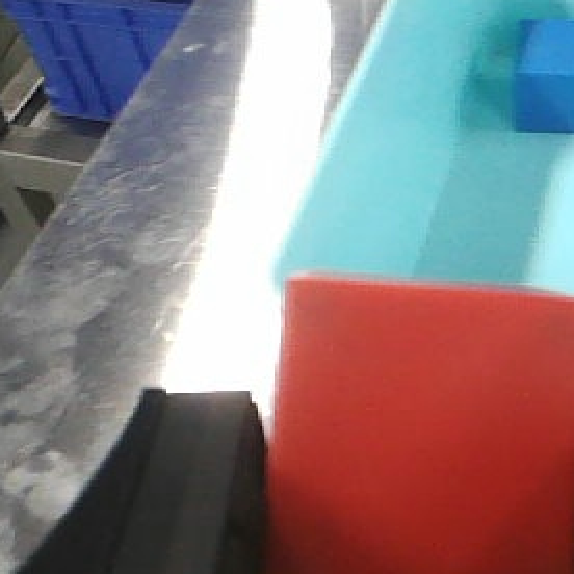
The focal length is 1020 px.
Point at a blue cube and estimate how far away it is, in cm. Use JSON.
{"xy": [556, 73], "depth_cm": 41.6}
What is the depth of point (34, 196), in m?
1.126
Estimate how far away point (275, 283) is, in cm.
28.0
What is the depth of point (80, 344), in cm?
39.7
